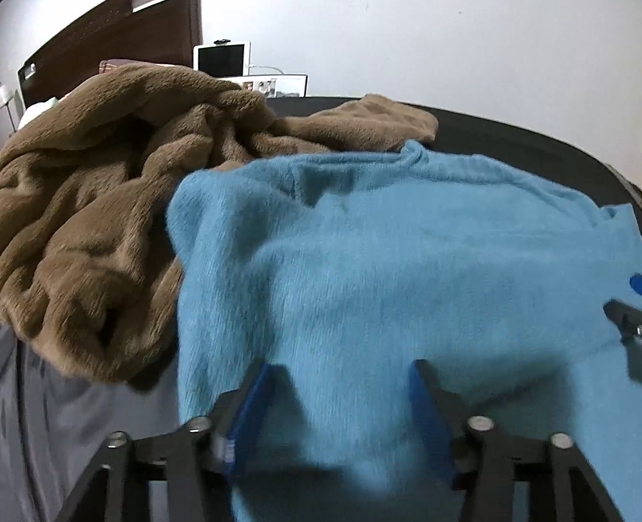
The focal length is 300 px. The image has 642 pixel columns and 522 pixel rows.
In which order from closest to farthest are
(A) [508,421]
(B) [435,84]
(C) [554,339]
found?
(A) [508,421]
(C) [554,339]
(B) [435,84]

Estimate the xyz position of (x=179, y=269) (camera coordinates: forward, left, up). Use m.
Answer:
(0.150, 0.078, -0.003)

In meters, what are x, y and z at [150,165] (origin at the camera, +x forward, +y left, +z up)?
(0.145, 0.098, 0.057)

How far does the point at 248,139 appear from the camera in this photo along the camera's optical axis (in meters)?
0.220

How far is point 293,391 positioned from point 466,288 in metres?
0.091

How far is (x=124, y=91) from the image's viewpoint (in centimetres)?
13.7

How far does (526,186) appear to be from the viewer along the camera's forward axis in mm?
258

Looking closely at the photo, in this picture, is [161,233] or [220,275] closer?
[220,275]

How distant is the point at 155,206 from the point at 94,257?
44 mm

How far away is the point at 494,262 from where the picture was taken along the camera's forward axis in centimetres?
14.0

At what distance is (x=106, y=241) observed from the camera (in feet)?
0.417

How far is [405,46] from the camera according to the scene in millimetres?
753

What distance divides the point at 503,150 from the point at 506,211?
201 mm

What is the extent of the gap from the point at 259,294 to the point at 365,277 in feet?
0.145

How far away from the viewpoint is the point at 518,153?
0.352 metres

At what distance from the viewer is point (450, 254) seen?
137 millimetres

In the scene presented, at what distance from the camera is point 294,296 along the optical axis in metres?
0.118

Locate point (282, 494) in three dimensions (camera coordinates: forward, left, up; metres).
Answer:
(0.083, 0.016, -0.084)

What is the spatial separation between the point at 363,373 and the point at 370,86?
102.0cm

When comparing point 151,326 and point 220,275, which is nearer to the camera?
point 220,275

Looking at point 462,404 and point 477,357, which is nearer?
point 462,404

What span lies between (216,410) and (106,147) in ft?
0.614

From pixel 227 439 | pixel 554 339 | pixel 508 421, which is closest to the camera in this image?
pixel 227 439
